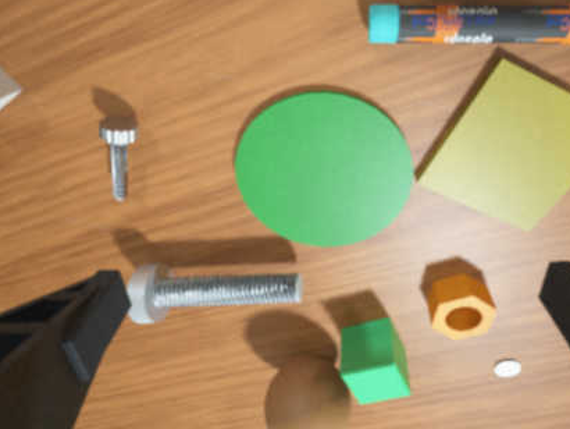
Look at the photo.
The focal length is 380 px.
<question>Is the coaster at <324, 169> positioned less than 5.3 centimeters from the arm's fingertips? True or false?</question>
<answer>False</answer>
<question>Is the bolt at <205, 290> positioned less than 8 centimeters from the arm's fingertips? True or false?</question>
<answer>False</answer>
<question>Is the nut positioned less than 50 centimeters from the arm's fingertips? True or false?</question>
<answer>True</answer>
